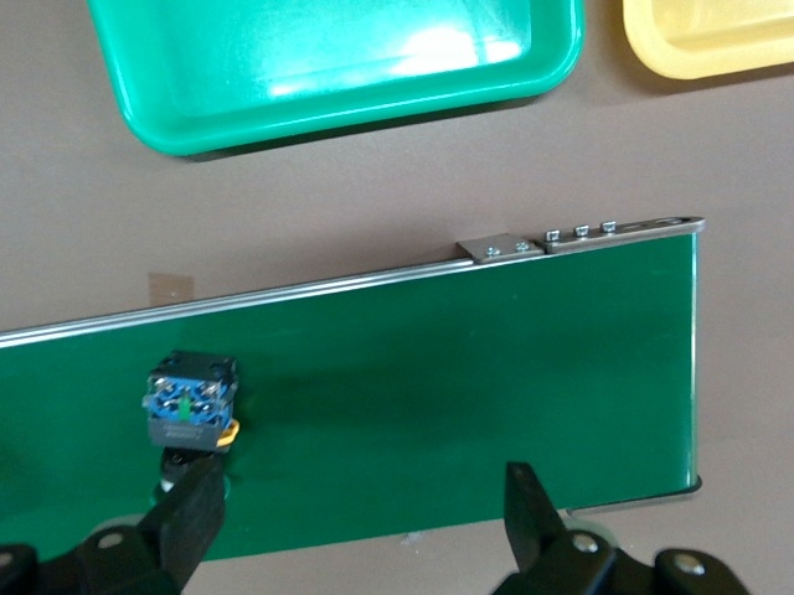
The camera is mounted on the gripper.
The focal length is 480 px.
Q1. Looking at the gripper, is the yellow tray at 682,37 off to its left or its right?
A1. Right.

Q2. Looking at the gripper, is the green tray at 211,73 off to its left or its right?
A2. Left.

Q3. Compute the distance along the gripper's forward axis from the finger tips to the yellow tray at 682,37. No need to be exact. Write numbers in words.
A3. Thirteen centimetres.

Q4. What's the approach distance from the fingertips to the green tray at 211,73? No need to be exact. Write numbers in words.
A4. Thirteen centimetres.

